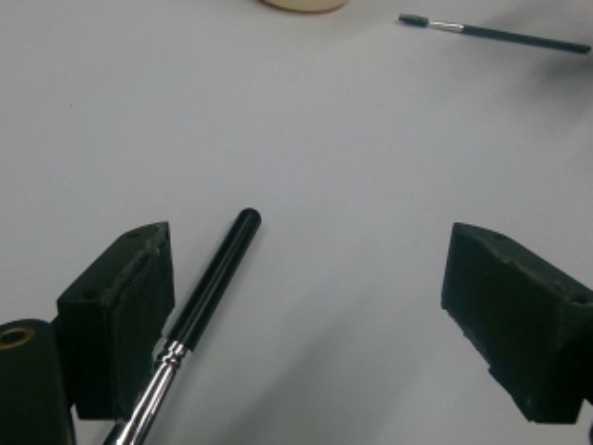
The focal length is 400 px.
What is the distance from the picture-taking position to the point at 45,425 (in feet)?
0.157

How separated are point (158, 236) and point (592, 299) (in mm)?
85

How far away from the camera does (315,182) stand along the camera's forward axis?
0.741 ft

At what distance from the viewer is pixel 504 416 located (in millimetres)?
163

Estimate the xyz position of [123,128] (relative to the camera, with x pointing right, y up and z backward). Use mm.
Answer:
(-101, 55, -229)

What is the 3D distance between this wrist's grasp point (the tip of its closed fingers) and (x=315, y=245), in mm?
86

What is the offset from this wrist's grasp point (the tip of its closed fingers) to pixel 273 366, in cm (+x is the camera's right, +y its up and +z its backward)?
(-1.3, -5.0, -4.7)

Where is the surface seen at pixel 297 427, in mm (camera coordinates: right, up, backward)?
(0, -76, -148)

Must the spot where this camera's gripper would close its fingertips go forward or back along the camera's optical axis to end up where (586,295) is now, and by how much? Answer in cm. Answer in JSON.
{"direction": "back", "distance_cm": 4.3}

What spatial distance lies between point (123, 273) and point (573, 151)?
0.305m

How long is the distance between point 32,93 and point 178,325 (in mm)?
182

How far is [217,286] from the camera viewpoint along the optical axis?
17.2 cm

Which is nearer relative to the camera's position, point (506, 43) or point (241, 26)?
point (241, 26)

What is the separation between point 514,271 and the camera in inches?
3.16

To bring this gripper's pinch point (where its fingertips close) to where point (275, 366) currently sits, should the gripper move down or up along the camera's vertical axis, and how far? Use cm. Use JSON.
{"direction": "down", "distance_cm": 5.0}

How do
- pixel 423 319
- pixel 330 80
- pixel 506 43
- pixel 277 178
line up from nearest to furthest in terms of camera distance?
1. pixel 423 319
2. pixel 277 178
3. pixel 330 80
4. pixel 506 43

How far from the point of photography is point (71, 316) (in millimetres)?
65

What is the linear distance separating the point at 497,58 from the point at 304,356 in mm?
308

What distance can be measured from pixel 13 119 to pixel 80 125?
3.7 cm

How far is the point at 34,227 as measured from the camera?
18.1cm

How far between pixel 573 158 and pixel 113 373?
1.002 feet

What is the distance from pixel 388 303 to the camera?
0.612 feet

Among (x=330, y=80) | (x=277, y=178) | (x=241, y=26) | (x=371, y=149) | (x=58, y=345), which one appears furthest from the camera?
(x=241, y=26)

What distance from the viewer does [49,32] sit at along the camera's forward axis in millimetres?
277

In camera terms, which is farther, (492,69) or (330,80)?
(492,69)

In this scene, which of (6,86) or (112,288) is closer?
(112,288)

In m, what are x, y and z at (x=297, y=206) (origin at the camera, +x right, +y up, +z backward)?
(0.000, 0.008, -0.213)
